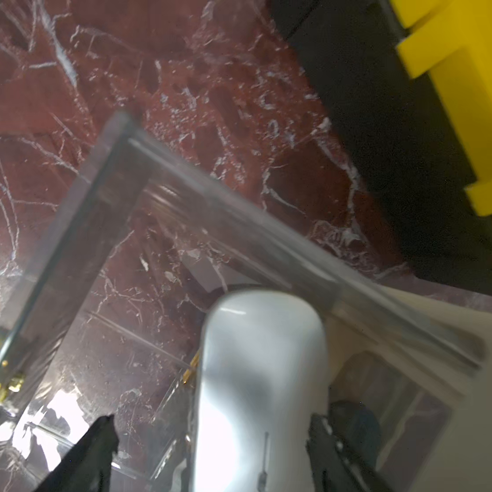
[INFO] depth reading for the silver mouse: 13 cm
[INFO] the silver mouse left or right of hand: right
